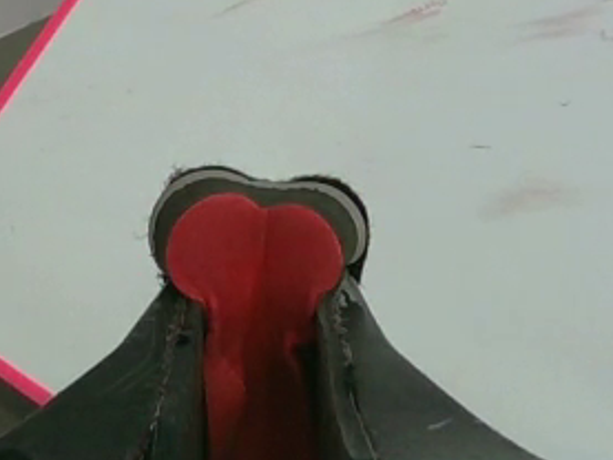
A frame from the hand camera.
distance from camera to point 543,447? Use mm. ~297 millimetres
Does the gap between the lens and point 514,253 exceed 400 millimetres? no
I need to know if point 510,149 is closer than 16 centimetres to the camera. no
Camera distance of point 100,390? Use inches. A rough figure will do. ~4 inches
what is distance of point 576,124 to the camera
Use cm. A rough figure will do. ~32 centimetres
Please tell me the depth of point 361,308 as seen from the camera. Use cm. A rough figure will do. ~13 centimetres
